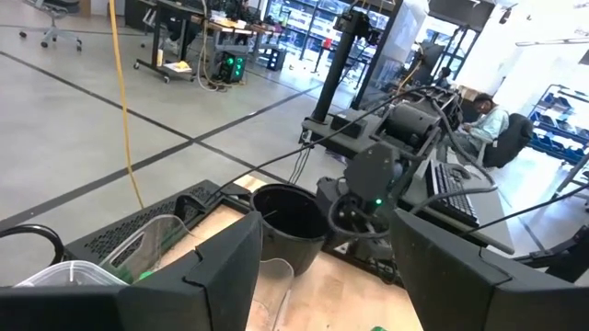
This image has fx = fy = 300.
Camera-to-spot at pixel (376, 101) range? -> About 1.10 m from the camera.
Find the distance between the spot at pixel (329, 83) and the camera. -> I'd estimate 1.07 m.
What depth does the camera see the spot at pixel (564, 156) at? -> Around 4.48 m.
